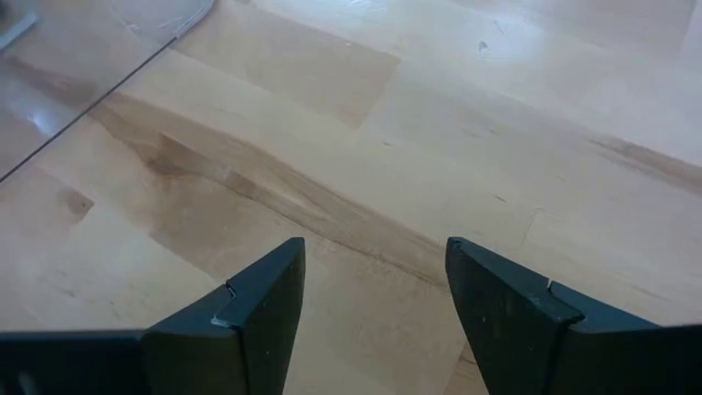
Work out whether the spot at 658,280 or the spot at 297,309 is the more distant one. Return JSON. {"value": "spot at 658,280"}
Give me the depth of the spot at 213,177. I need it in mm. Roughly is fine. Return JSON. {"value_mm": 164}
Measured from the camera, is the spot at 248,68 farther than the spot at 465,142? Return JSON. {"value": true}
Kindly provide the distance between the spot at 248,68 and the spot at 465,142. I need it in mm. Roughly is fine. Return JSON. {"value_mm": 115}
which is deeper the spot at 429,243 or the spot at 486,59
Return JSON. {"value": "spot at 486,59"}
